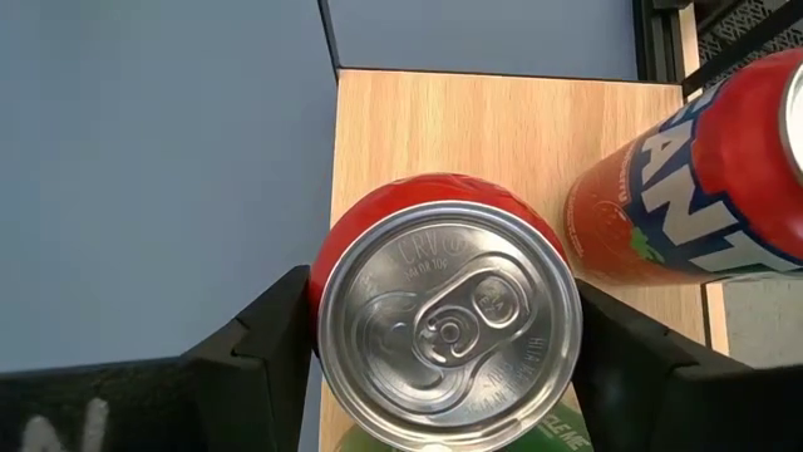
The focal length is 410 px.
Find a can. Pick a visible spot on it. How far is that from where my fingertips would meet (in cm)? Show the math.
Where the fingertips would meet: pixel (443, 296), depth: about 10.9 cm
Can: pixel (444, 295), depth: about 8.5 cm
Ahead = object depth - fingertip depth = 8.5 - 10.9 = -2.4 cm
Right of the fingertips: about -0.2 cm
Down from the fingertips: about -0.4 cm
Straight-line distance = sqrt(ahead^2 + right^2 + down^2) = sqrt((-2.4)^2 + (-0.2)^2 + (-0.4)^2) = 2.4 cm
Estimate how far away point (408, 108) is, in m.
0.223
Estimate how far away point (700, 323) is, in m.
0.209
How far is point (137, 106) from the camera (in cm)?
26.4
